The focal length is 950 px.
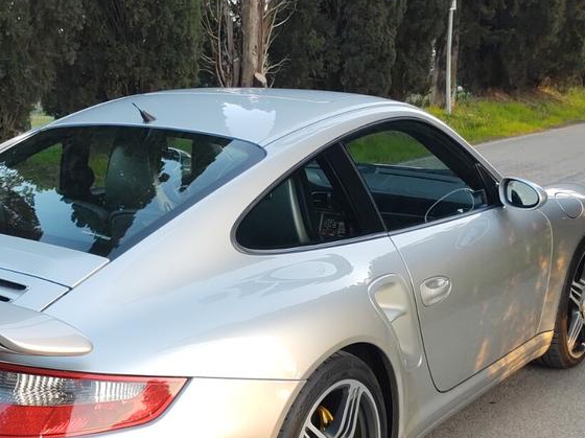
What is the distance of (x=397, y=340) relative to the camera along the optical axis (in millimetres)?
3177

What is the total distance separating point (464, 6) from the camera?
23.0 metres

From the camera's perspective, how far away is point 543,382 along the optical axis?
190 inches

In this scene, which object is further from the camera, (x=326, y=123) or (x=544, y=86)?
(x=544, y=86)

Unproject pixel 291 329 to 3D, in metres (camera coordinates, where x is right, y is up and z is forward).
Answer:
(0.00, -0.31, 2.69)

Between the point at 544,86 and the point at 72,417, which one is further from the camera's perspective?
the point at 544,86

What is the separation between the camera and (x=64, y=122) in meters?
3.65

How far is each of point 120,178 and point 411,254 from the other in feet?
3.43

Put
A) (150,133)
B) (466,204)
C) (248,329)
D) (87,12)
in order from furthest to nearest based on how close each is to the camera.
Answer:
(87,12)
(466,204)
(150,133)
(248,329)

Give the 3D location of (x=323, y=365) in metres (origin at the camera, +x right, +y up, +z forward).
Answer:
(0.09, -0.43, 2.81)

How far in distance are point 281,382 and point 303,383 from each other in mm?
119

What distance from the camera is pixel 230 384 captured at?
8.05 ft

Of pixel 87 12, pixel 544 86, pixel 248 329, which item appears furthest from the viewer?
pixel 544 86

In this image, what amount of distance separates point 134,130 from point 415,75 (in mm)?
16515

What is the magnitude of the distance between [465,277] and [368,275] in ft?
2.25

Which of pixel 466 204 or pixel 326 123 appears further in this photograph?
pixel 466 204

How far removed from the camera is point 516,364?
4230mm

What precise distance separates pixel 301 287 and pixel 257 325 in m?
0.27

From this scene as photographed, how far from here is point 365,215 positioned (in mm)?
3340

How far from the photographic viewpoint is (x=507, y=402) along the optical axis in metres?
4.54

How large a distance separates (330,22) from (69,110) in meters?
6.13

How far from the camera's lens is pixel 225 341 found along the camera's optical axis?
2.50 metres

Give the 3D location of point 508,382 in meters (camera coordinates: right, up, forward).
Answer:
(1.04, -0.80, 4.79)
